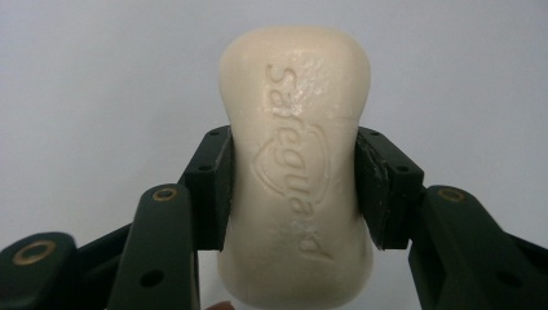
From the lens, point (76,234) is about 142 mm away.
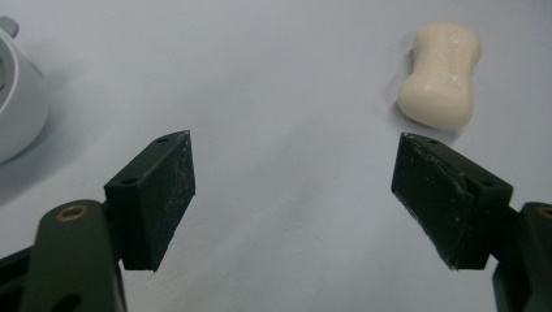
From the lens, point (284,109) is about 214 mm away.
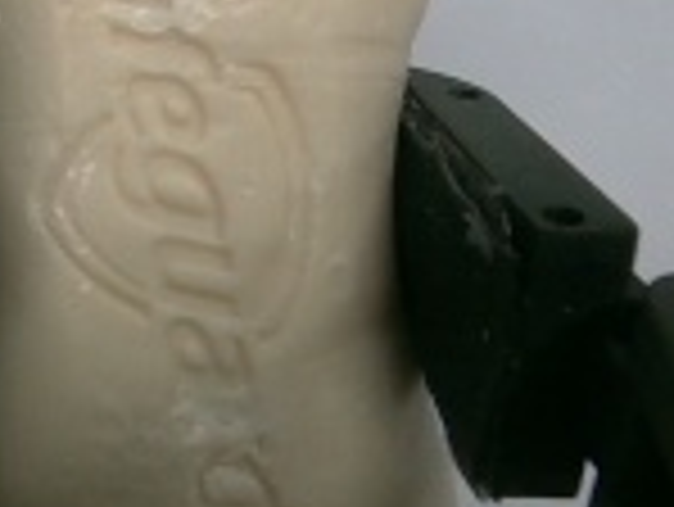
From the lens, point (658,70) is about 199 mm away.
